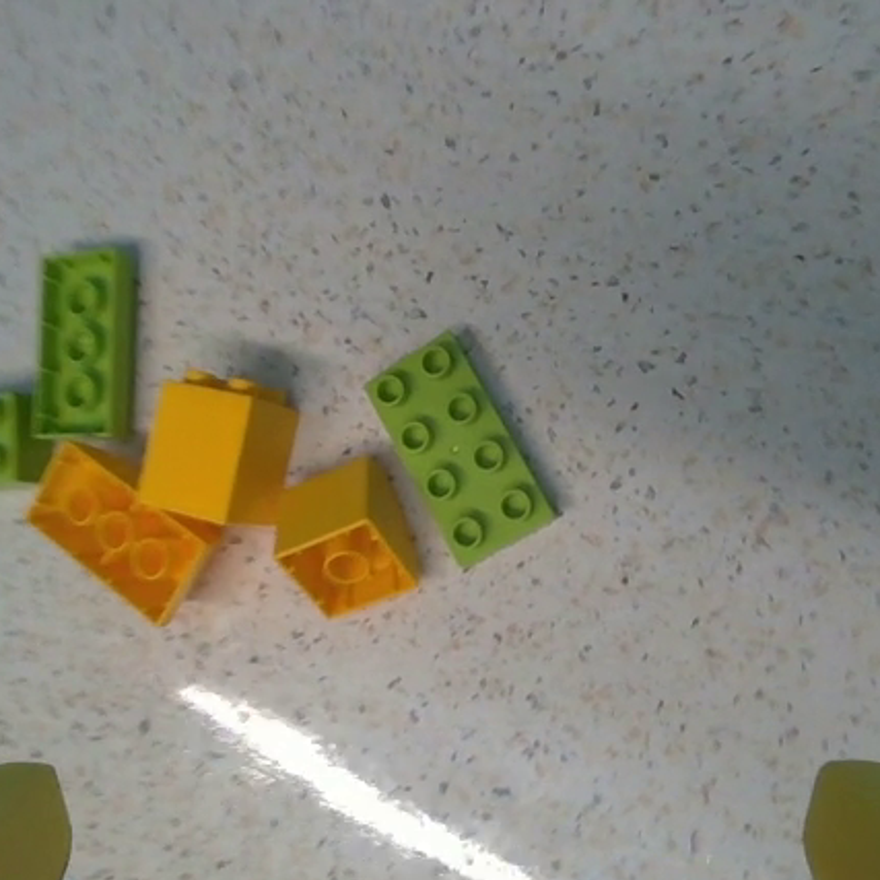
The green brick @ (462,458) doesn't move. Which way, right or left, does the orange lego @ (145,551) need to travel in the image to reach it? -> right
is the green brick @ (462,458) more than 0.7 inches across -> yes
